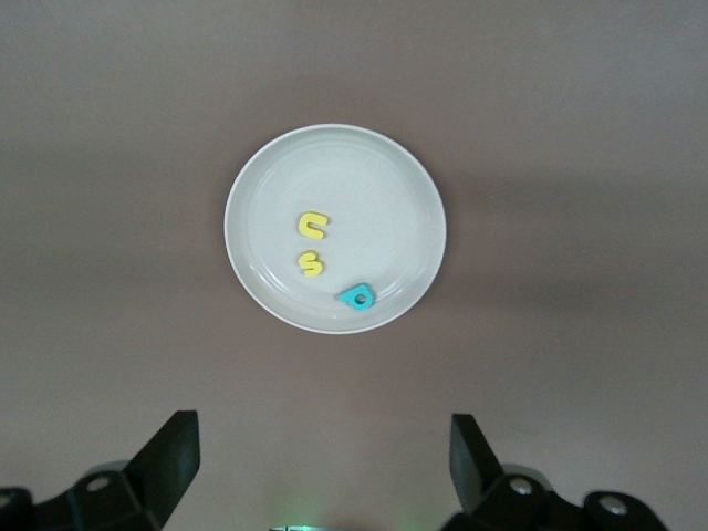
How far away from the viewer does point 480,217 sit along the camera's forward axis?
39.5 cm

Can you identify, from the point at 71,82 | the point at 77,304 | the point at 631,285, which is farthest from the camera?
the point at 77,304

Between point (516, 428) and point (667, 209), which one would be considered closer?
point (667, 209)

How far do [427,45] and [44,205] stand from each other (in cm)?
37.9

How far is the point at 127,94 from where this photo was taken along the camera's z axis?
0.363 metres

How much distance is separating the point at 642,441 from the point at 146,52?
64.8cm

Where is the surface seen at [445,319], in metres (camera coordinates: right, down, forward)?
(0.090, 0.053, 0.438)

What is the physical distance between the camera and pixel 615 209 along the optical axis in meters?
0.388

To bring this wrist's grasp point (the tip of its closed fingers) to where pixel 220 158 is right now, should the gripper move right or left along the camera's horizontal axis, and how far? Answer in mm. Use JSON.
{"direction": "left", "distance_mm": 111}

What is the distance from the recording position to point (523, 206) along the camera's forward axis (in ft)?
1.278

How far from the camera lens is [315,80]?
1.163 feet

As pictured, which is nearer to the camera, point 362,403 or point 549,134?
point 549,134

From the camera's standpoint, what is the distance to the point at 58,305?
1.471 ft

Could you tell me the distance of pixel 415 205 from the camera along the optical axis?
38.4 cm

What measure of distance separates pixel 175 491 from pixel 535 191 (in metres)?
0.361

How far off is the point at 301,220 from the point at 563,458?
41.8cm

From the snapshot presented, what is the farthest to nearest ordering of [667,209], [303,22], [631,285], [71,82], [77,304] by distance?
1. [77,304]
2. [631,285]
3. [667,209]
4. [71,82]
5. [303,22]

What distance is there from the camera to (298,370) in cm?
47.1

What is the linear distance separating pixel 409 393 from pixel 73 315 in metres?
0.373

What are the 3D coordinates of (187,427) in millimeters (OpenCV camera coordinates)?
(-55, 52, 137)

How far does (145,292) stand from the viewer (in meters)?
0.439

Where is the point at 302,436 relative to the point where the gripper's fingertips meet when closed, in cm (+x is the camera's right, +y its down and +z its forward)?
(-5.4, 14.2, 34.5)

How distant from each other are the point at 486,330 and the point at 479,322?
0.039 ft

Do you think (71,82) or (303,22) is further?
(71,82)

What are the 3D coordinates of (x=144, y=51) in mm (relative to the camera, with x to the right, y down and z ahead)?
(-175, -178, 350)

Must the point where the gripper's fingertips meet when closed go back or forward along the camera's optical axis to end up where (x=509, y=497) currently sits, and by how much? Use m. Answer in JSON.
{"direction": "back", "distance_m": 0.064}

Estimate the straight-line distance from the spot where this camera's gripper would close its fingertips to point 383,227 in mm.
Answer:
257
